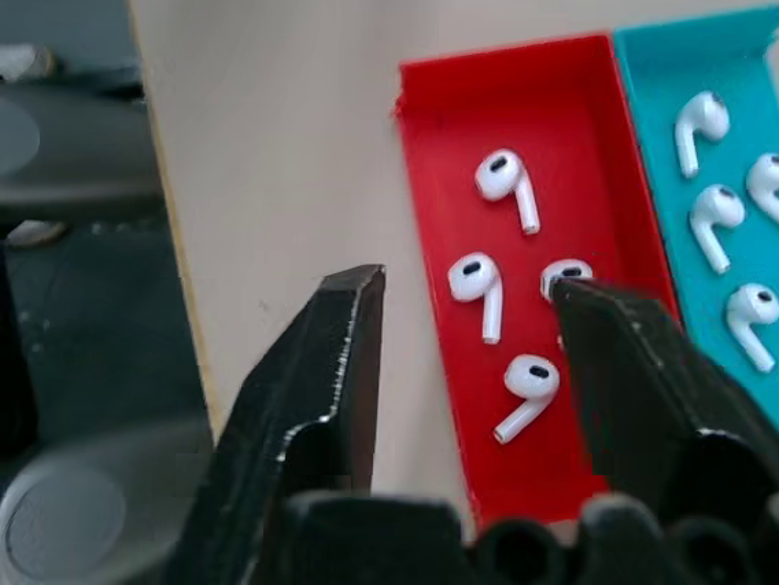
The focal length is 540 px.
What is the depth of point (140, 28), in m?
0.22
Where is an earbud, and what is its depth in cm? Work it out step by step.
Position in the image: (531, 378)
Edges: (522, 430), (536, 356)
Size in pixels = √((536 - 522)² + (430 - 356)²) = 75 px
Real size ≈ 2.6 cm
Depth = focal length · real size / size in pixels = 540 · 2.6 / 75 = 18.7 cm
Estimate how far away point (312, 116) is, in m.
0.21
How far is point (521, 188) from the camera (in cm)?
19.5
